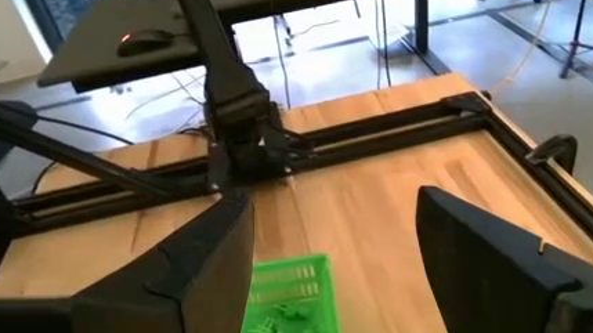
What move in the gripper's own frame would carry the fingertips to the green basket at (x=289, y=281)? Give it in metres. The gripper should go 0.023 metres left, 0.263 metres down and 0.292 metres forward.
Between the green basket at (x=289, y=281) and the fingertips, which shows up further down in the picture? The green basket at (x=289, y=281) is further down in the picture.
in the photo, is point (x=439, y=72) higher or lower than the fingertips In the photo, point (x=439, y=72) appears higher than the fingertips.
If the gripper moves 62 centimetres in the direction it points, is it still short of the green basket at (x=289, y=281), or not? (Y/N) N
